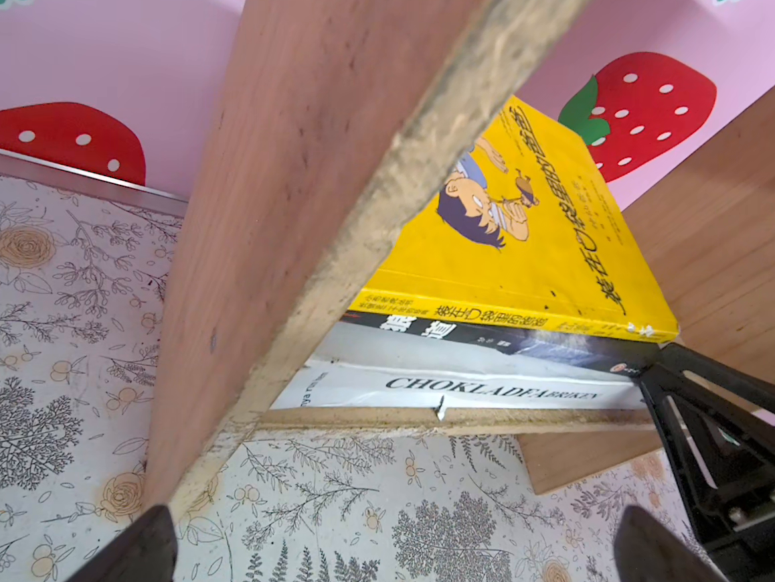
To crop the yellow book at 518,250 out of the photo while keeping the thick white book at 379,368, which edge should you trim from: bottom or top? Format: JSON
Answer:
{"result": "top"}
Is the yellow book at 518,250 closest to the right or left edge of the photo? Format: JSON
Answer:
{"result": "right"}
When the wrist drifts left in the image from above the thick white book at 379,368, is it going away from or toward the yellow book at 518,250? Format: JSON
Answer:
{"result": "away from"}
